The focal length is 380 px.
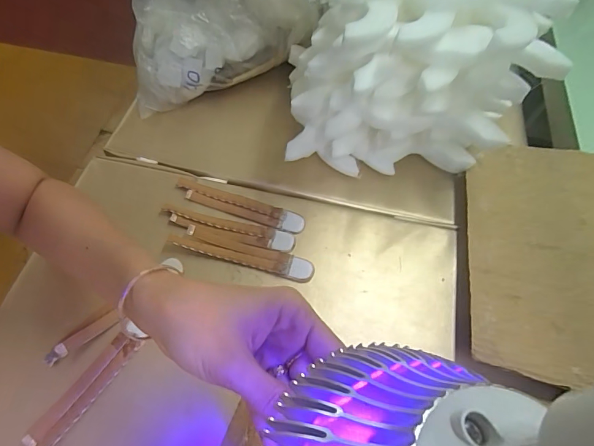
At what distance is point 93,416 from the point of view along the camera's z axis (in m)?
0.309

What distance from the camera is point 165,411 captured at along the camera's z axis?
32.9cm

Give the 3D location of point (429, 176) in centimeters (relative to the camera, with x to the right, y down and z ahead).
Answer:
(15.5, -5.5, 49.4)

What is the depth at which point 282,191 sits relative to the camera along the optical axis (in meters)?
0.465

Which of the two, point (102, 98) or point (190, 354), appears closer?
point (190, 354)

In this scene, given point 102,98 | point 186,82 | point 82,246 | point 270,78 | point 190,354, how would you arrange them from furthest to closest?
point 102,98 > point 270,78 > point 186,82 > point 82,246 > point 190,354

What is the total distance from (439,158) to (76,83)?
61.74 inches

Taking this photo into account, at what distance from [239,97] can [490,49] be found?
30.0cm

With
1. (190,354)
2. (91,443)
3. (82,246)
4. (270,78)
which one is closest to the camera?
(190,354)

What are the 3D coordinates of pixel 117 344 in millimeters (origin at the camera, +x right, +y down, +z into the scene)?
(-168, 114, 336)

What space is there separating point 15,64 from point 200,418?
1.815 meters

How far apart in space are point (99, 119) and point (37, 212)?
1.394 metres

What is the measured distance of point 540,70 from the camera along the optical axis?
0.393 meters

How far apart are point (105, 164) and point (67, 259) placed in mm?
211

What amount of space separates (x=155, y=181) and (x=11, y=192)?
173 millimetres

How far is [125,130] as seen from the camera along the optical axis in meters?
0.486

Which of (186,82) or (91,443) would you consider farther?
(186,82)

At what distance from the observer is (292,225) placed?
432 mm

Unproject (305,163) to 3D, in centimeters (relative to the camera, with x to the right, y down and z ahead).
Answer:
(0.8, -7.3, 48.7)

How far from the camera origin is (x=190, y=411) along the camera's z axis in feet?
1.095

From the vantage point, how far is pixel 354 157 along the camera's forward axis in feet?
1.552

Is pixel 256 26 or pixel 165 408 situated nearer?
pixel 165 408

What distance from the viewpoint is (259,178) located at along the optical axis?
47.4cm
